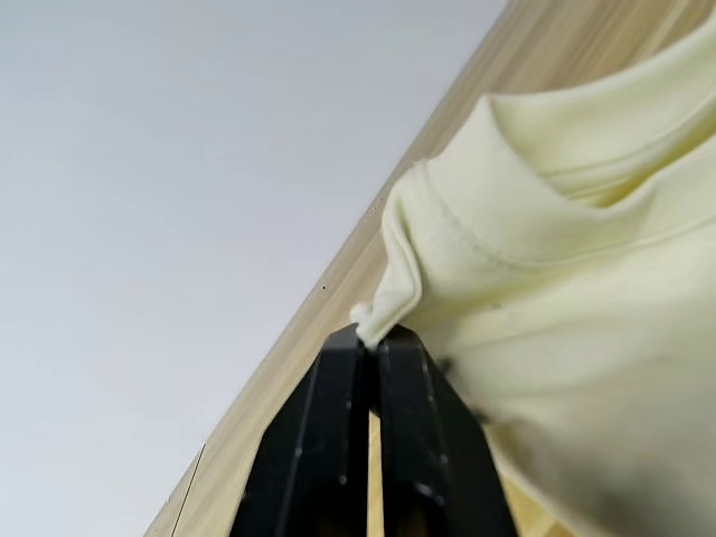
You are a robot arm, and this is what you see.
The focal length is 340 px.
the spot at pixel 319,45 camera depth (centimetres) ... 46
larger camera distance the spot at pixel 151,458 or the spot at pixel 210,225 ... spot at pixel 151,458
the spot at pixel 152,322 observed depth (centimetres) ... 54
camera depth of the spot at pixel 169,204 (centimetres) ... 49
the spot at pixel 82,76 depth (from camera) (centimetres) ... 43
